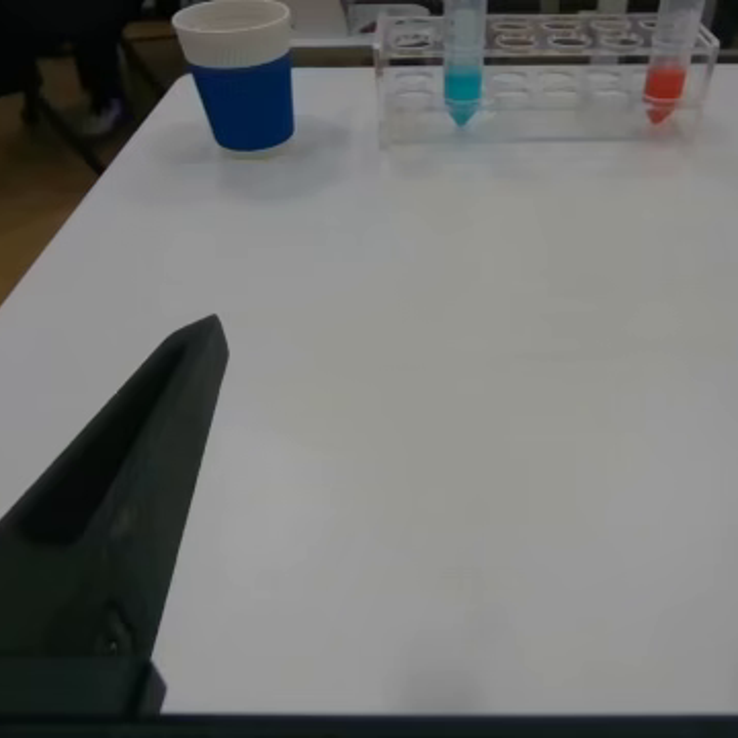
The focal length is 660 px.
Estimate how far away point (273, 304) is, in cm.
35.7
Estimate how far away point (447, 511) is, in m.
0.26
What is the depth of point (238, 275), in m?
0.38
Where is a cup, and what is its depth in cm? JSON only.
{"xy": [242, 95], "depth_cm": 44.2}
